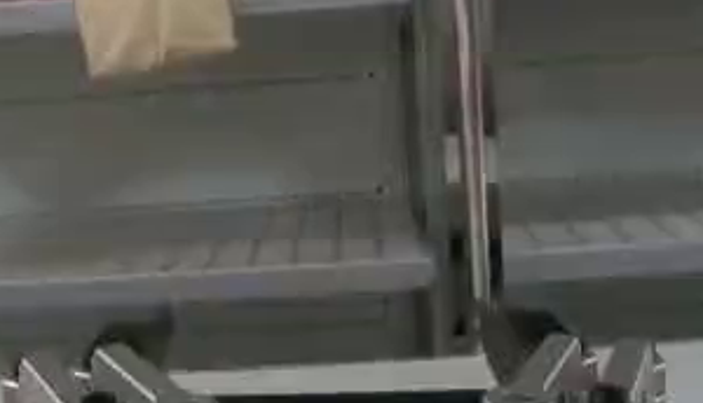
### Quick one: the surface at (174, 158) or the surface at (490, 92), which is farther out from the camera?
the surface at (174, 158)

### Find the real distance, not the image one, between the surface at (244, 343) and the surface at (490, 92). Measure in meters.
0.73 m

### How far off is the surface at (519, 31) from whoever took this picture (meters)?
1.32 m

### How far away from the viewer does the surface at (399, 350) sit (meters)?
1.38 m

